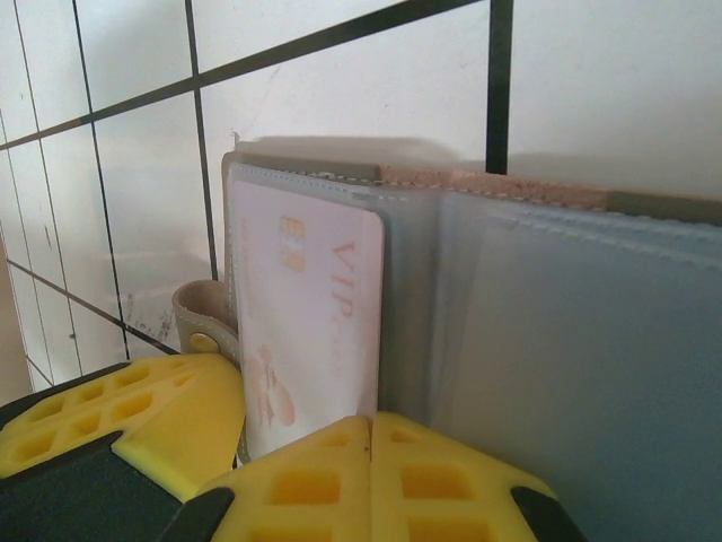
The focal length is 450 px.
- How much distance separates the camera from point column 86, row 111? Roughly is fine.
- About 0.21 m from the camera.
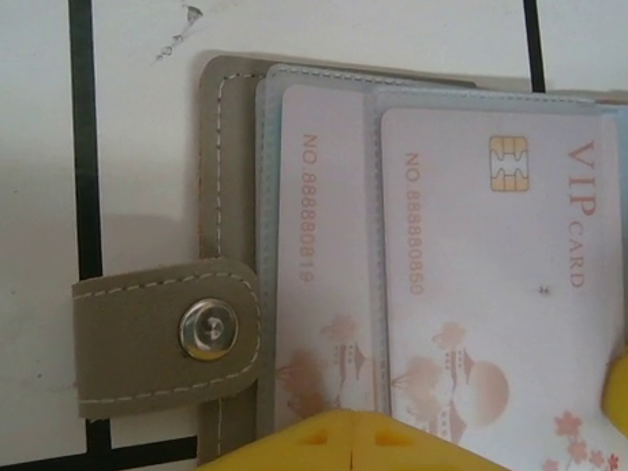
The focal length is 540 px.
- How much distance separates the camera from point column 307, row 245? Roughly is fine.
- About 0.10 m from the camera.
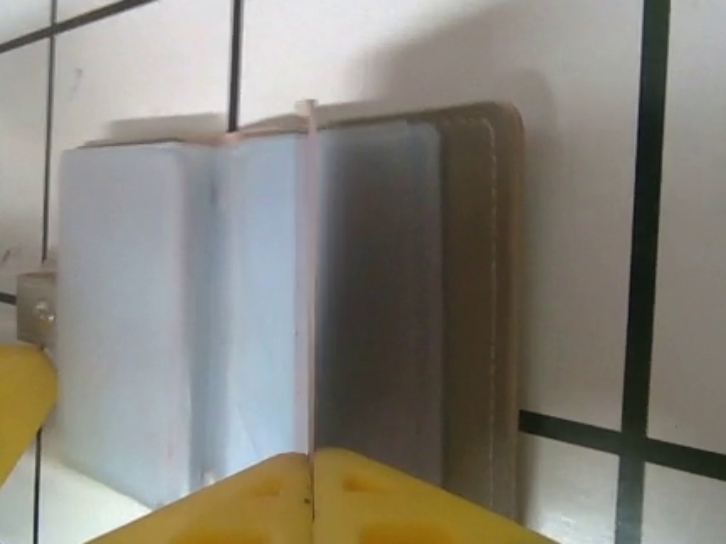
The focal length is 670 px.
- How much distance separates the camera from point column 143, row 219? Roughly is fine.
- About 0.17 m from the camera.
